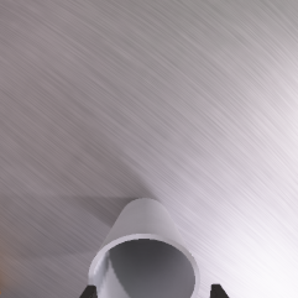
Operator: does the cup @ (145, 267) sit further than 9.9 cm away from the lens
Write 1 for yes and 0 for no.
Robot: 1
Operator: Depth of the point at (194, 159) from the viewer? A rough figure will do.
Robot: 23 cm.
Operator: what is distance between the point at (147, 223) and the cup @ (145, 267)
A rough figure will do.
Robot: 7 cm.
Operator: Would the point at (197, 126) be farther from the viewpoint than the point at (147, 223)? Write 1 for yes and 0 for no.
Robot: 1
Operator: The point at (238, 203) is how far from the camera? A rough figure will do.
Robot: 24 cm.
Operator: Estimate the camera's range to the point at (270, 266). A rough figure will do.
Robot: 25 cm.
